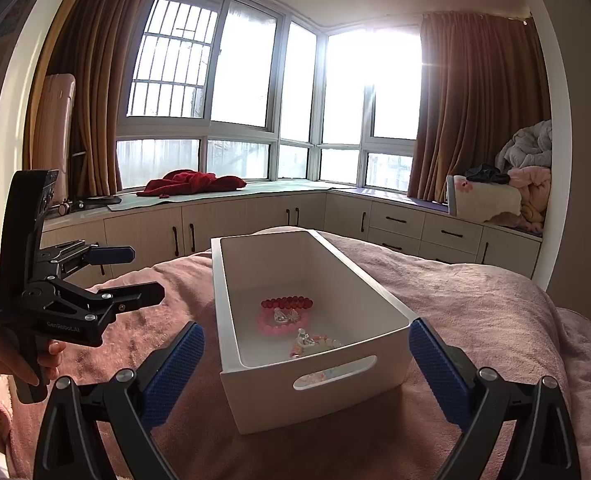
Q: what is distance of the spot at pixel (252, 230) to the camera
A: Estimated at 4.4 feet.
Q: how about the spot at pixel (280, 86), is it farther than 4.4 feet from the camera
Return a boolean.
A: true
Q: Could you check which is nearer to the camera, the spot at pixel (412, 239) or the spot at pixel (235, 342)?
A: Pretty sure it's the spot at pixel (235, 342).
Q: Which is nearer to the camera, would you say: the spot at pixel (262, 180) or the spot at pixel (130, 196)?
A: The spot at pixel (130, 196) is nearer the lens.
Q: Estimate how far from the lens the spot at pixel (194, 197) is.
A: Close to 3.7 feet.
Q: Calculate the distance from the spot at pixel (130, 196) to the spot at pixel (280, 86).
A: Best guess: 5.0 feet.
